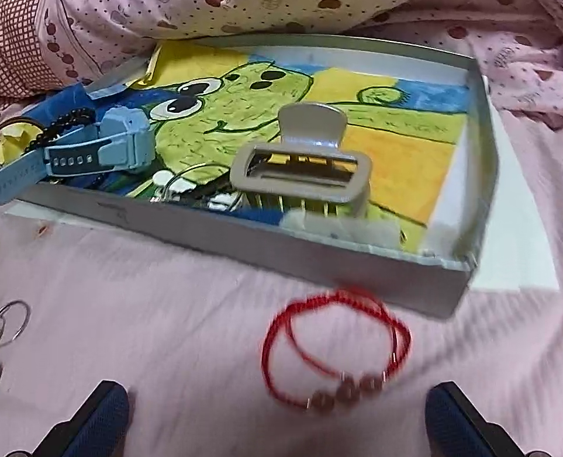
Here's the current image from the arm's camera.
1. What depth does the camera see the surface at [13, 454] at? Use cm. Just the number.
5.5
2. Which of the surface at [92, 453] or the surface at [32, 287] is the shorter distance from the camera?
surface at [92, 453]
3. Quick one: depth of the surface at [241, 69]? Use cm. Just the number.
33.9
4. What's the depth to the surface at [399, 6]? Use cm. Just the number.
29.6
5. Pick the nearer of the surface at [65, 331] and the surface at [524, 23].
surface at [65, 331]
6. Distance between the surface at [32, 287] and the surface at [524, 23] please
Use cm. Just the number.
45.5
